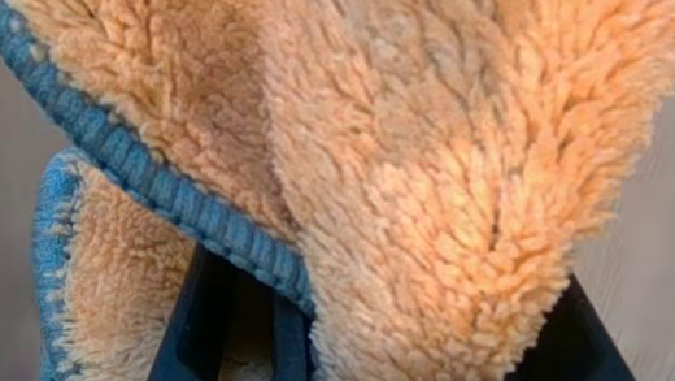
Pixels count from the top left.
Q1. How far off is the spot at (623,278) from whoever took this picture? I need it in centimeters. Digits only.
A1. 44.6

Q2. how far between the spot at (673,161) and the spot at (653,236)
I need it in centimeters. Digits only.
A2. 4.4

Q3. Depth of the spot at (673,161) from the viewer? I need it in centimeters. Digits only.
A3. 40.8

